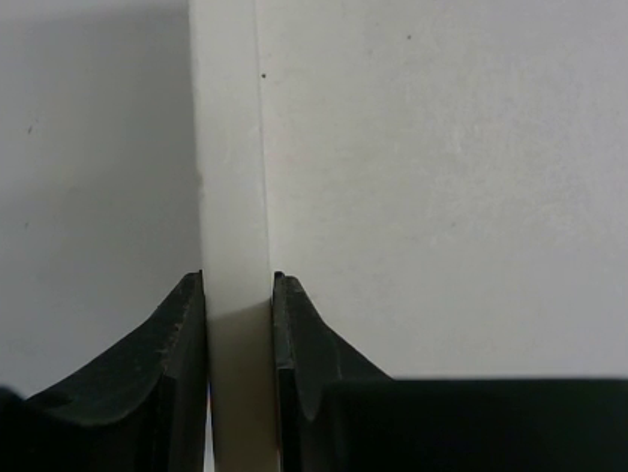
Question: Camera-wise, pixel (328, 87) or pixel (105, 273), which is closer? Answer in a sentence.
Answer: Between pixel (328, 87) and pixel (105, 273), the one that comes first in depth is pixel (328, 87).

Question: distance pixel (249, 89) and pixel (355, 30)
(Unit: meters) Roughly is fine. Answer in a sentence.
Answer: From pixel (249, 89) to pixel (355, 30) it is 0.05 meters.

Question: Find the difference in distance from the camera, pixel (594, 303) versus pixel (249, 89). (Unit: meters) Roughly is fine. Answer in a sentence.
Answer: Measured from the camera, pixel (594, 303) sits behind pixel (249, 89) by 0.04 meters.

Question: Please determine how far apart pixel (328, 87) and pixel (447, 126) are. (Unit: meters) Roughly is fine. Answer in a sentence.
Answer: The straight-line distance between pixel (328, 87) and pixel (447, 126) is 0.03 meters.

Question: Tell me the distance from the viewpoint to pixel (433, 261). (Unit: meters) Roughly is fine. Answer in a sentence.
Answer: Measured from the camera, pixel (433, 261) is 0.16 meters away.

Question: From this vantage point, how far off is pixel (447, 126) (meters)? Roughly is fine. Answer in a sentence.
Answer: From the lens, pixel (447, 126) is about 0.16 meters away.

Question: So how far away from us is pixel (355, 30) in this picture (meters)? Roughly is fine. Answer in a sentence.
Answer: From where the picture was taken, pixel (355, 30) is about 0.16 meters away.

